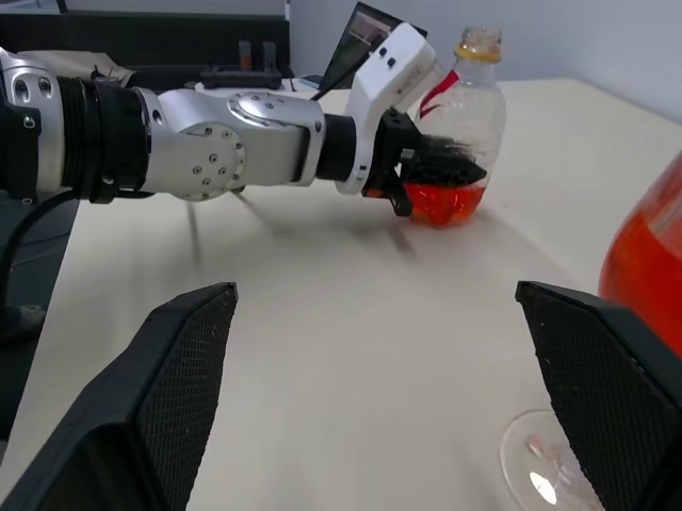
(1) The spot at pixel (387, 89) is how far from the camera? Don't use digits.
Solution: Twenty-eight centimetres
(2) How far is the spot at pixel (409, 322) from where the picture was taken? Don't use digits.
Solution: Twenty-eight centimetres
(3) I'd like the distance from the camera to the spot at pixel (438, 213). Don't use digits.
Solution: Thirty-six centimetres
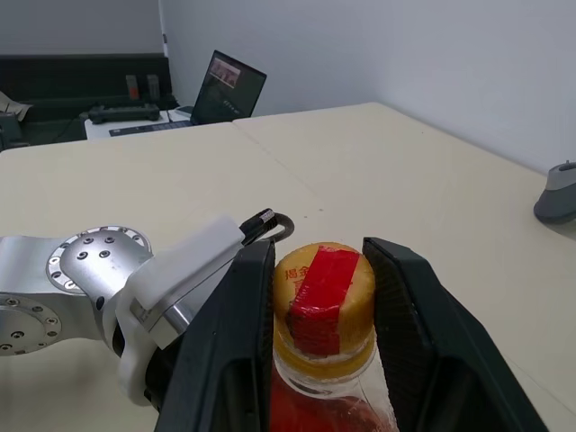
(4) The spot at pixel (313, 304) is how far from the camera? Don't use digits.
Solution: Eight centimetres
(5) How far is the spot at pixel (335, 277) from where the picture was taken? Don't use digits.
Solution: Nine centimetres
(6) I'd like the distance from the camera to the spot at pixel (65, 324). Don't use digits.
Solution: Twenty centimetres
